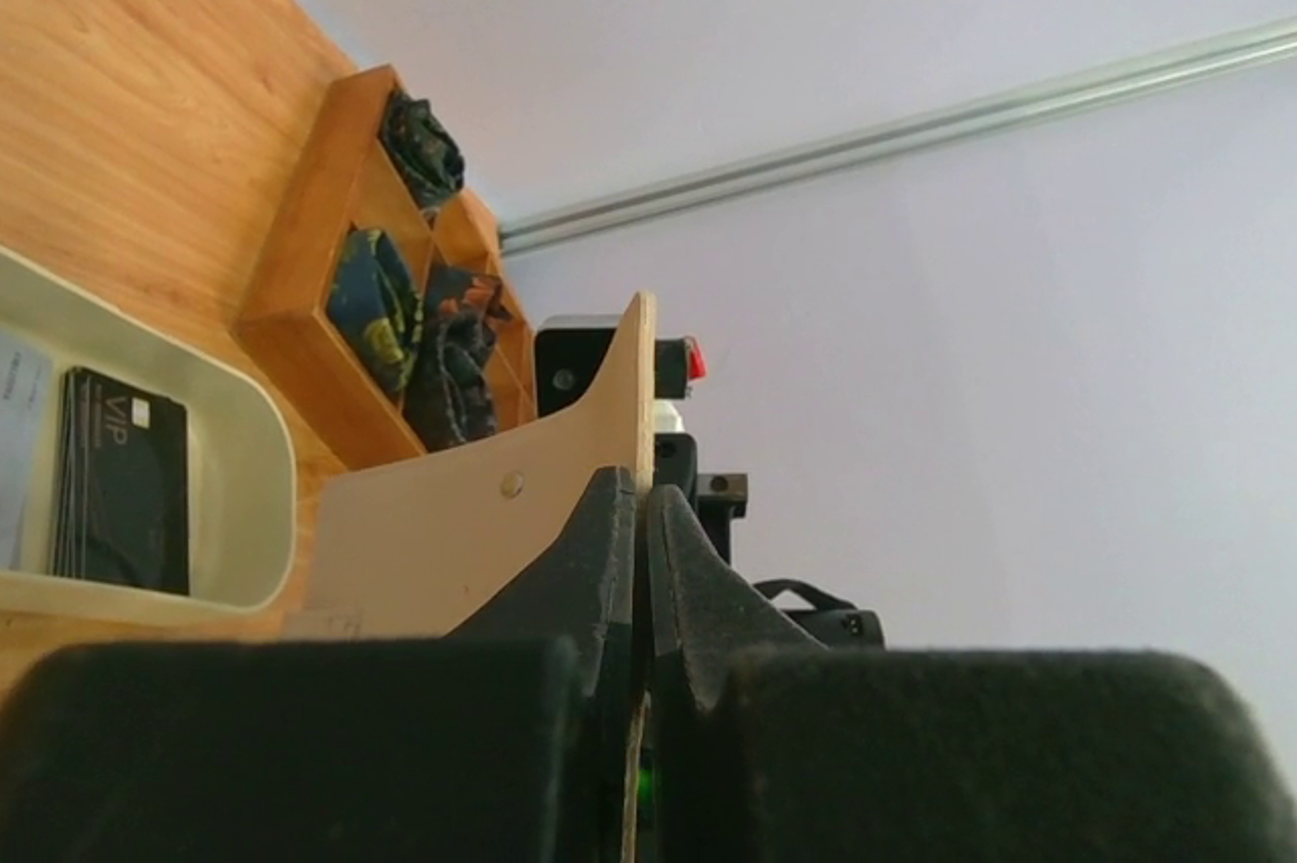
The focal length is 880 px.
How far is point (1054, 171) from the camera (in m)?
0.90
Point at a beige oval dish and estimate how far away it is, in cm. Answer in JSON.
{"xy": [264, 479], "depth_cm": 38.9}
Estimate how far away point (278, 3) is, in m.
0.57
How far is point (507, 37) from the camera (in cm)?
69.2
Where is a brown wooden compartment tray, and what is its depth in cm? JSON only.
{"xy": [315, 238], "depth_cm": 48.1}
